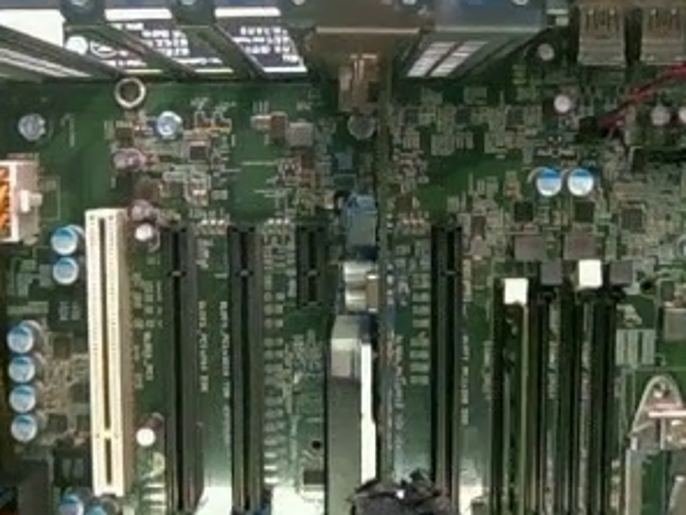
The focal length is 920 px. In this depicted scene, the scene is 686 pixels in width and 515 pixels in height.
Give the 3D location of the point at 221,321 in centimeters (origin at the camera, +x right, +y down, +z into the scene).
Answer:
(-3.7, 2.0, 28.3)

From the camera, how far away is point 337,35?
6.76 inches

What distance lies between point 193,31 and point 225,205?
0.345 feet

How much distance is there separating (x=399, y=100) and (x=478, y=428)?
104 millimetres

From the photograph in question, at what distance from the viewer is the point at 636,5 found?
25.1 cm

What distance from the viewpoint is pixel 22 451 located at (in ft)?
0.94

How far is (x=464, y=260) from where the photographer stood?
0.28 metres

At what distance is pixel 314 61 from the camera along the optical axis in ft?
0.75

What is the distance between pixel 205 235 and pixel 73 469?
0.08 meters

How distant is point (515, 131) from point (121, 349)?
0.14 metres

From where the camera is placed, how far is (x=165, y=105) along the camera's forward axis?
27.6 cm

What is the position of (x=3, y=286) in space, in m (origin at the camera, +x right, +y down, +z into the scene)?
(-0.104, 0.009, 0.279)

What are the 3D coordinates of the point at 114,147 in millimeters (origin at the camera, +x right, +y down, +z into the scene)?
(-69, -34, 278)

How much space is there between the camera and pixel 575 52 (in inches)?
10.31

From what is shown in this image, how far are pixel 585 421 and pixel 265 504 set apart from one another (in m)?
0.10

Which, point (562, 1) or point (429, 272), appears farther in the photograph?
point (429, 272)

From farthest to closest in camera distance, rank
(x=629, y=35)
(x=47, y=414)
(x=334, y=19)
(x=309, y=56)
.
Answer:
(x=47, y=414)
(x=629, y=35)
(x=309, y=56)
(x=334, y=19)

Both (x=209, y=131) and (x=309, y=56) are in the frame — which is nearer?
(x=309, y=56)

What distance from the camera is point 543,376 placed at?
0.924 ft

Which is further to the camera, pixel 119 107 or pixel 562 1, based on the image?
pixel 119 107

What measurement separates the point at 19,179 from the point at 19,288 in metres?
0.04

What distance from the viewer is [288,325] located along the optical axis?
0.28 metres

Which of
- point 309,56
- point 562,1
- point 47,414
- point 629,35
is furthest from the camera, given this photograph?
point 47,414
